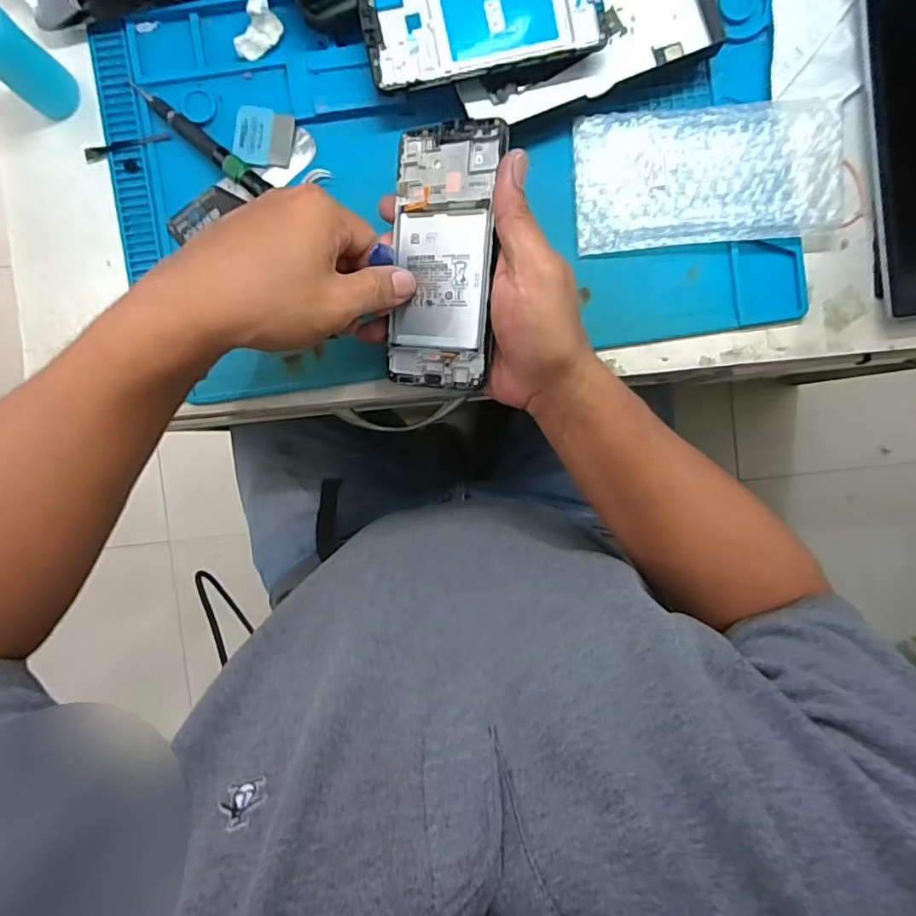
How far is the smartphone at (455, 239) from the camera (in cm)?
33.6
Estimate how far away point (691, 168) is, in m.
0.367
